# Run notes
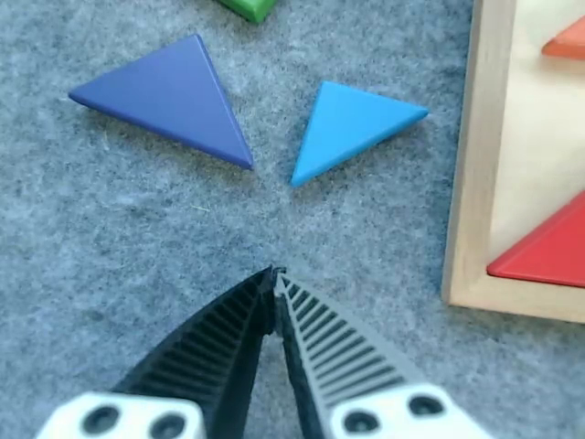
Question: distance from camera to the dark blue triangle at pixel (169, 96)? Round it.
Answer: About 0.13 m.

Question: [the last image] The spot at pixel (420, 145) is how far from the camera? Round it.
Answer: About 0.13 m.

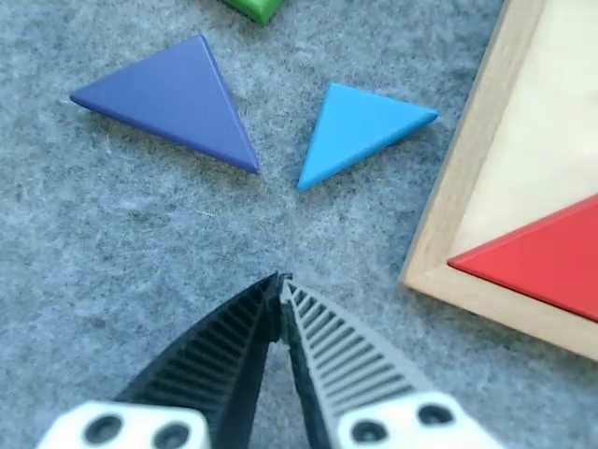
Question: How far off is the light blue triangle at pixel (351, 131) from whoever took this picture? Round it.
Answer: About 0.13 m.

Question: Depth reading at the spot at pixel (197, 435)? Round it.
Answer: About 0.07 m.

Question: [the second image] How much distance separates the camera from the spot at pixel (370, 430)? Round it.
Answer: About 0.07 m.

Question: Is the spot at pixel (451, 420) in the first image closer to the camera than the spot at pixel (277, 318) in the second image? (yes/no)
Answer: Yes.

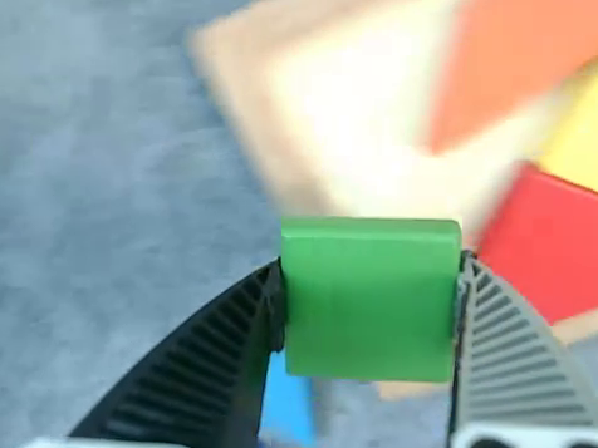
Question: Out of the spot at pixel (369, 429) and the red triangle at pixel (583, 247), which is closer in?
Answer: The red triangle at pixel (583, 247).

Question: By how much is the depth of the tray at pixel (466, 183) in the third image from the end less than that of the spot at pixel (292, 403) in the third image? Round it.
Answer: 0.05 m.

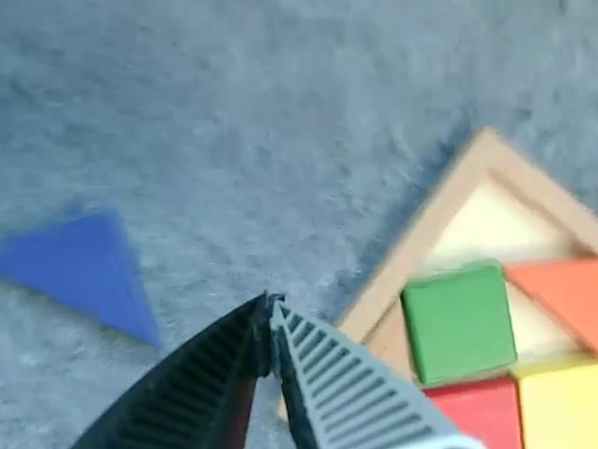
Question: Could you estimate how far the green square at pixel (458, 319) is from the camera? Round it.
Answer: About 0.18 m.

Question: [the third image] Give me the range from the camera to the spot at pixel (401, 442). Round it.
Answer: About 0.19 m.

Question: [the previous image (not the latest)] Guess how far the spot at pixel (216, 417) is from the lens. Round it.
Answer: About 0.09 m.

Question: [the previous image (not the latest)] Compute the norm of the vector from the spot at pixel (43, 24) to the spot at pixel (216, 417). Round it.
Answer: About 0.10 m.

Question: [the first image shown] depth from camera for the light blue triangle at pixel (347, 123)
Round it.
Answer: About 0.13 m.

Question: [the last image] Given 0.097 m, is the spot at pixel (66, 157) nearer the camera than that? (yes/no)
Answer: No.

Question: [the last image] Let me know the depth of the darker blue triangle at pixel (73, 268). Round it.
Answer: About 0.17 m.

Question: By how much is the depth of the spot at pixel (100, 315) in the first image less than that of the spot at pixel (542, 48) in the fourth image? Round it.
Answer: 0.04 m.

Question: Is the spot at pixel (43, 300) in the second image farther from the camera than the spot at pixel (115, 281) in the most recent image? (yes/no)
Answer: No.

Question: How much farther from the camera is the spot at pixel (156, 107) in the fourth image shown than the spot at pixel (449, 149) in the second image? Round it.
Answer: 0.05 m.

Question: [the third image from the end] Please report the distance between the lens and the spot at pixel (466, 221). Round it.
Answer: About 0.13 m.

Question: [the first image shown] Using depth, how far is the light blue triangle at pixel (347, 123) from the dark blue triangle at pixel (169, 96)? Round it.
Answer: About 0.06 m.

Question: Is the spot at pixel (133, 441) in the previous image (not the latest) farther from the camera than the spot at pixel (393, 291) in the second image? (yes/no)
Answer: No.

